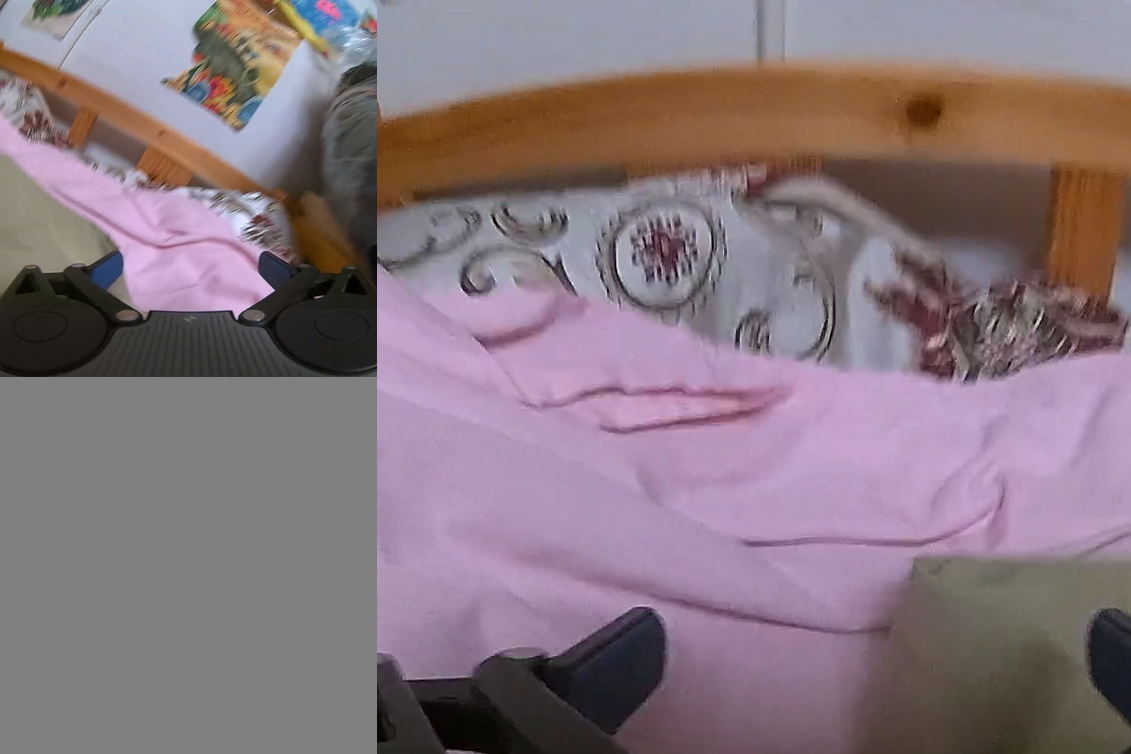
Who's closer to the camera, point column 589, row 158 or the pink bedsheet seen at column 449, row 506?
=> The pink bedsheet seen at column 449, row 506.
Who's closer to the camera, point column 519, row 300 or the patterned pillow seen at column 683, row 271?
=> Point column 519, row 300.
Who's closer to the camera, point column 872, row 469 or the wooden bed rail seen at column 869, row 112?
=> Point column 872, row 469.
Who's closer to the camera, point column 715, row 61 or point column 382, row 454?
=> Point column 382, row 454.
Estimate depth: point column 1068, row 284. (Unit: m)
=> 0.403 m.
Find the depth of point column 918, row 184. (Unit: m)
=> 0.408 m.
Estimate the true distance between the pink bedsheet seen at column 449, row 506 and the wooden bed rail seen at column 869, row 112. (Unit: m)
=> 0.302 m.
